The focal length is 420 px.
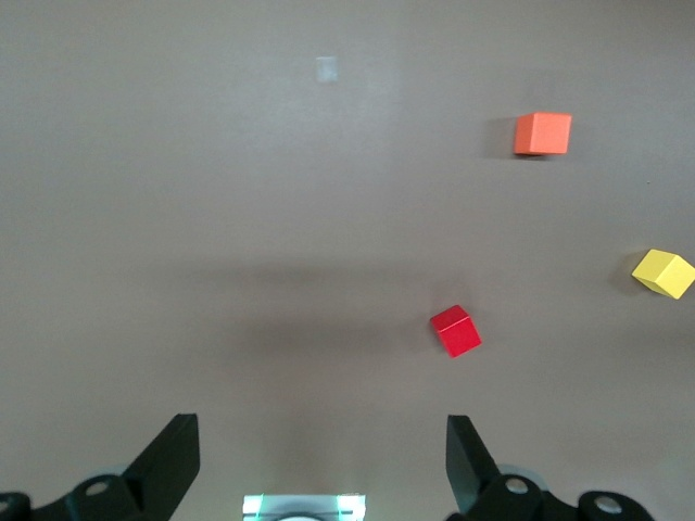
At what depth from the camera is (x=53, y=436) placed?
2.018 feet

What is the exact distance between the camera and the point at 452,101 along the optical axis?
0.554 m

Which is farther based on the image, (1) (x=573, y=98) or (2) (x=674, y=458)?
(2) (x=674, y=458)

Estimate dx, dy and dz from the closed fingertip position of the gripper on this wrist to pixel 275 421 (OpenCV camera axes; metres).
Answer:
(-0.105, 0.177, 0.476)

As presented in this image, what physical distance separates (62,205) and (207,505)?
1.638 ft

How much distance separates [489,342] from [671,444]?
0.397 metres

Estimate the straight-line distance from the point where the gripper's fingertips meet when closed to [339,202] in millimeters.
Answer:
434

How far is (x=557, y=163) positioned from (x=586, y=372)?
338 millimetres

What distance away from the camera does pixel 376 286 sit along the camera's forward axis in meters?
0.605

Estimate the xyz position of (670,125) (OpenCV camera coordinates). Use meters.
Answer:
(0.450, -0.197, 0.587)

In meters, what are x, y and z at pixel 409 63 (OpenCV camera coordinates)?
(0.076, -0.260, 0.539)

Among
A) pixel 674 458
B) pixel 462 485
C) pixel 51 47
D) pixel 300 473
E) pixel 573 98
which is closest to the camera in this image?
pixel 462 485

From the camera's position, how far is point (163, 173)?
1.783 ft

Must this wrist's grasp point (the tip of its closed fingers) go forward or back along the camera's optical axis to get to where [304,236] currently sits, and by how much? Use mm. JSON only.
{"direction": "forward", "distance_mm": 415}

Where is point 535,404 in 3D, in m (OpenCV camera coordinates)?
(0.299, 0.225, 0.675)

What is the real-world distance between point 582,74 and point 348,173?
34.2 cm

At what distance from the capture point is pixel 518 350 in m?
0.649

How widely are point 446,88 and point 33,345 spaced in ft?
2.185

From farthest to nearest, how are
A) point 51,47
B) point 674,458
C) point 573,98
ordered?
point 674,458 → point 573,98 → point 51,47

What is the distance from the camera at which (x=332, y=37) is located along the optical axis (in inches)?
20.60

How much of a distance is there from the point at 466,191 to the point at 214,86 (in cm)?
35.8

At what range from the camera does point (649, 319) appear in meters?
0.657

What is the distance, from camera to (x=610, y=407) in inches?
27.13

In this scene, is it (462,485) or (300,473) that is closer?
(462,485)

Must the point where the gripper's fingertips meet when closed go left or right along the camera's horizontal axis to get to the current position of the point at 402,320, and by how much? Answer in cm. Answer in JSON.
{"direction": "right", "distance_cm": 8.6}

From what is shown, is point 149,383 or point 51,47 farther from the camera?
point 149,383

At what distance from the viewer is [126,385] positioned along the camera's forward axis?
60.6 centimetres
